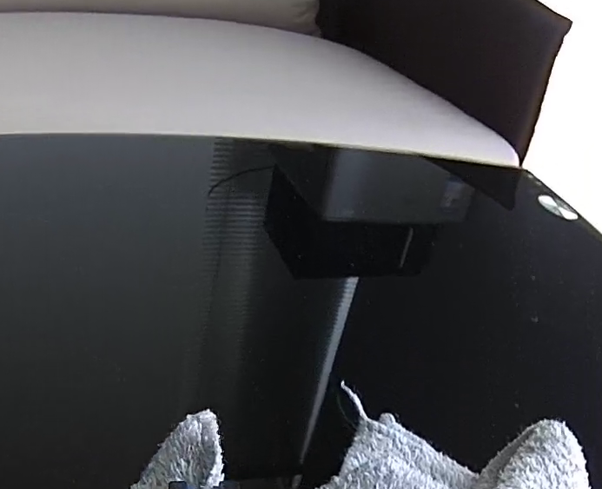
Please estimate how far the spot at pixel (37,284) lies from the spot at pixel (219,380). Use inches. 4.2 inches
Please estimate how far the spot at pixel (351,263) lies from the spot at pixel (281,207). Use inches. 2.8 inches
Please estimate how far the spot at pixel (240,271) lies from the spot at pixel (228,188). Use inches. 3.9 inches
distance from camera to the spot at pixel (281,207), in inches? 16.6 inches
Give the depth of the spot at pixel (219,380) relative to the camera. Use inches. 10.6 inches
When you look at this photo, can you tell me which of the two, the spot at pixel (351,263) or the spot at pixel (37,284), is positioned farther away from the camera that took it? the spot at pixel (351,263)
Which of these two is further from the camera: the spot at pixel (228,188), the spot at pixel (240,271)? the spot at pixel (228,188)
